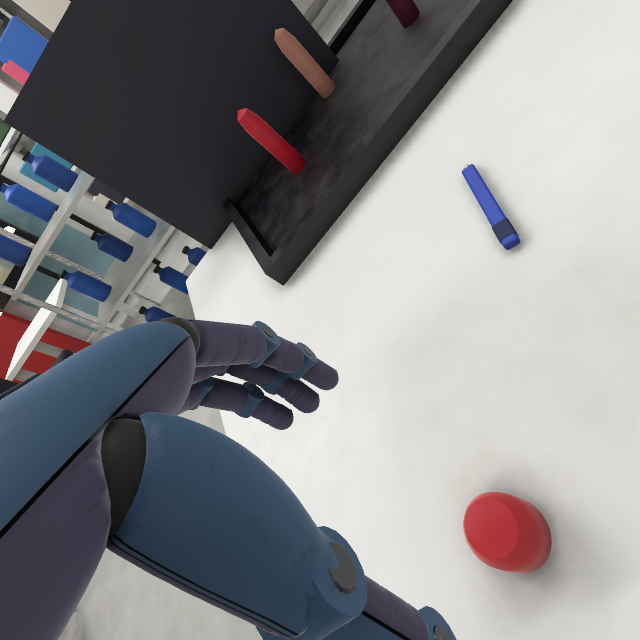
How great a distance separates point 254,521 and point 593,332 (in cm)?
28.4

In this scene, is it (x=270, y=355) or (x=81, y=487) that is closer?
(x=81, y=487)

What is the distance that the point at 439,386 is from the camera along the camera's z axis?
0.344 m

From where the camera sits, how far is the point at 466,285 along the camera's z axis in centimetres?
36.8

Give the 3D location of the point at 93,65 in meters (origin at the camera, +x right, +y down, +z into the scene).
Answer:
(-0.351, -0.395, 0.627)

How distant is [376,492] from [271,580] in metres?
0.281

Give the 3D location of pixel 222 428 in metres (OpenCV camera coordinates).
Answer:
(-0.470, 0.523, 1.948)

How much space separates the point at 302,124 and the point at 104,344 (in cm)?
74.4

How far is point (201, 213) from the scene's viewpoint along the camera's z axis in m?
0.806

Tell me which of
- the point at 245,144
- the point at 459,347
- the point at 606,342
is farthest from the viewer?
the point at 245,144

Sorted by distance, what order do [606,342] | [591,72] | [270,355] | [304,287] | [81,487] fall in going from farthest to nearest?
[304,287] > [591,72] > [606,342] > [270,355] > [81,487]

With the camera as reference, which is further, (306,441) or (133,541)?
(306,441)

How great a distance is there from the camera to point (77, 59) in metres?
0.616

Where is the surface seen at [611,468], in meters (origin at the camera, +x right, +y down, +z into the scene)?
(0.174, 0.089, 0.241)

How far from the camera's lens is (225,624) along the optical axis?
1.422 m

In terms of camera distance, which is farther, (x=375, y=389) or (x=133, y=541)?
(x=375, y=389)

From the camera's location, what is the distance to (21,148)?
303.6 cm

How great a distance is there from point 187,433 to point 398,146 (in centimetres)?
53.4

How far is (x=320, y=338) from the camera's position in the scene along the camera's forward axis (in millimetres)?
480

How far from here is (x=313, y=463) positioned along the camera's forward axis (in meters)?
0.405

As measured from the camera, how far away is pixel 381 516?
330mm

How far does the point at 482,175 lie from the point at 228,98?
0.513 meters

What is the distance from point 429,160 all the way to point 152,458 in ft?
1.587
